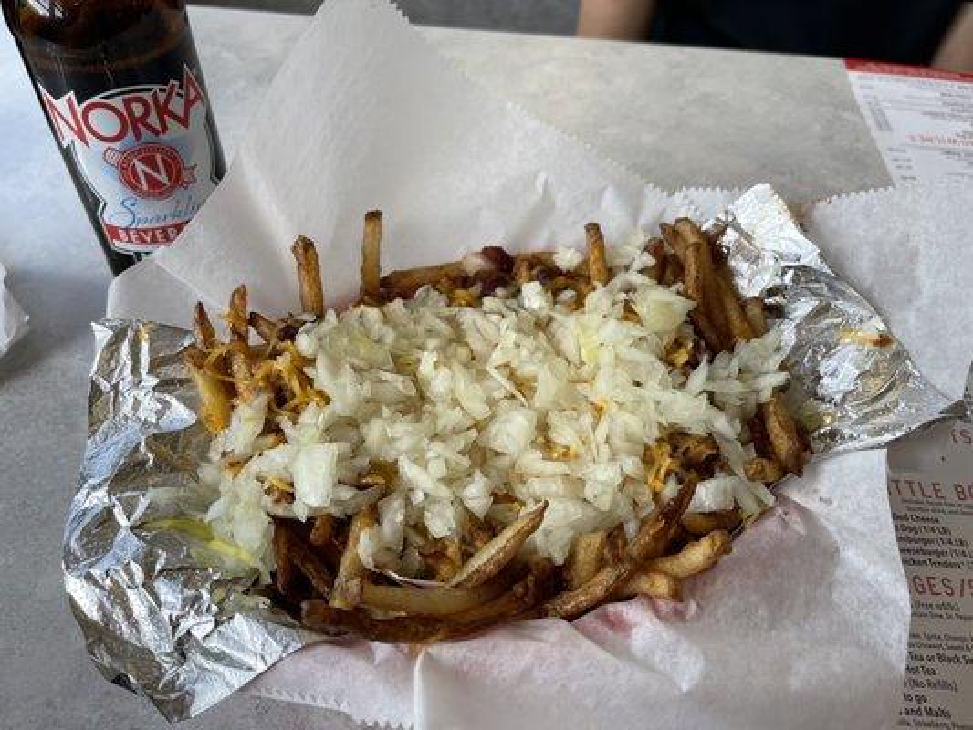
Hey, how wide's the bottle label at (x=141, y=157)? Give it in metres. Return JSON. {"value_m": 0.061}
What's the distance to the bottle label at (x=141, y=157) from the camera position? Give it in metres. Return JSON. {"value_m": 0.517}
